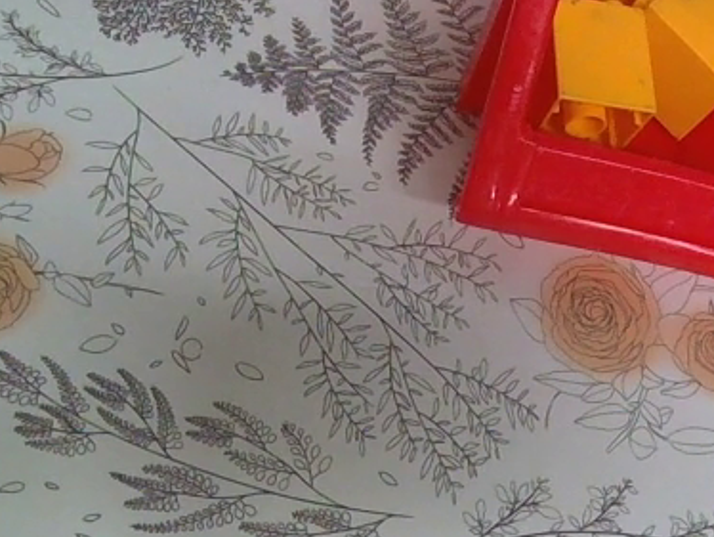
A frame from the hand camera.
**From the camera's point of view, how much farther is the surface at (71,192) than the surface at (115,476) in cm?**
roughly 2.9 centimeters

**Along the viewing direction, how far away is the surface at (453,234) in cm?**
roughly 23.0 centimeters

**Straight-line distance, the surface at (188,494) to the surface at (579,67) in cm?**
roughly 16.2 centimeters

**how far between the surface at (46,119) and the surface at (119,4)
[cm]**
roughly 4.6 centimeters

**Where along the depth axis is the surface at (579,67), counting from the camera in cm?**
roughly 21.8 centimeters

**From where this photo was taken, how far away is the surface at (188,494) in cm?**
roughly 19.1 centimeters

